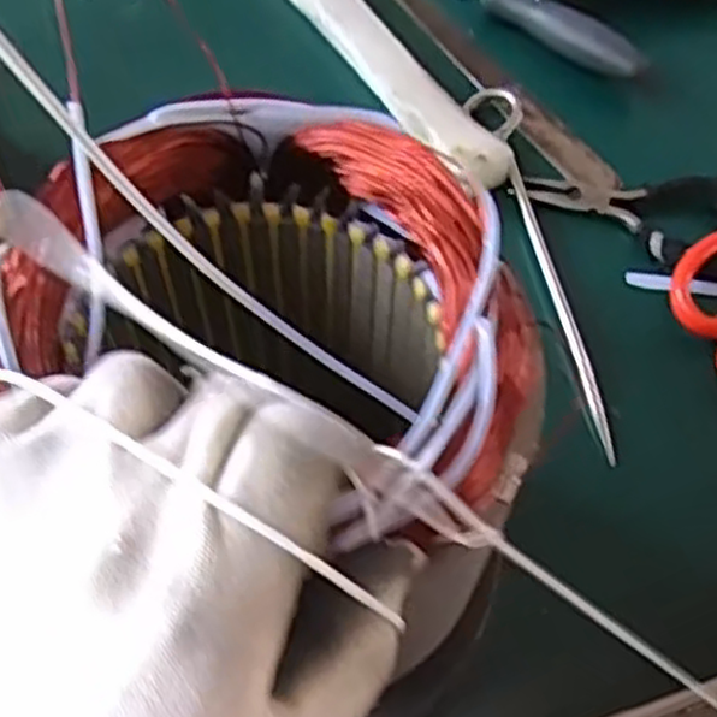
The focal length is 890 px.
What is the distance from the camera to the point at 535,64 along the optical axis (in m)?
0.53

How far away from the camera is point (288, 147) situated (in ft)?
0.88

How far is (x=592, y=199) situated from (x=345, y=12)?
0.559 ft

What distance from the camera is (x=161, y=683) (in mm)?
155

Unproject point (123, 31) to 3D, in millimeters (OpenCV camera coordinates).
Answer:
(-133, -182, 535)

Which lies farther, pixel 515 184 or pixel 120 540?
pixel 515 184

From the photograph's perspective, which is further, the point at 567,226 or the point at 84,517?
the point at 567,226

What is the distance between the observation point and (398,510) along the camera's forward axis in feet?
0.64

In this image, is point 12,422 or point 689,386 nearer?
point 12,422

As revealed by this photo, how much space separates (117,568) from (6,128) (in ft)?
1.27

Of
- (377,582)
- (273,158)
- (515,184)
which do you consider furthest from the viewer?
(515,184)

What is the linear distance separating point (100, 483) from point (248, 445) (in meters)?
0.03

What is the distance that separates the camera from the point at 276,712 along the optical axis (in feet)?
0.56

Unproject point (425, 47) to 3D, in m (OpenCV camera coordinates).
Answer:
(0.038, -0.173, 0.532)

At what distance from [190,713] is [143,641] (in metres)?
0.02

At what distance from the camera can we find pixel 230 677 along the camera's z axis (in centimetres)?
15.7

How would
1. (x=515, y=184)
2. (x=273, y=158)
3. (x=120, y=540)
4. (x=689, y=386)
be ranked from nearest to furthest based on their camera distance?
(x=120, y=540) < (x=273, y=158) < (x=689, y=386) < (x=515, y=184)

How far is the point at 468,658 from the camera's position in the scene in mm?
346

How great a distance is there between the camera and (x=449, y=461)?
0.20 metres

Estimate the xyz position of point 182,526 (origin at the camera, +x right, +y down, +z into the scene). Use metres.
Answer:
(-0.034, 0.032, 0.166)

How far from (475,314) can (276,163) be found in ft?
0.29

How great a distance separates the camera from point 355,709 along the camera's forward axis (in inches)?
7.05

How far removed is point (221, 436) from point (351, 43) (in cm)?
37.3
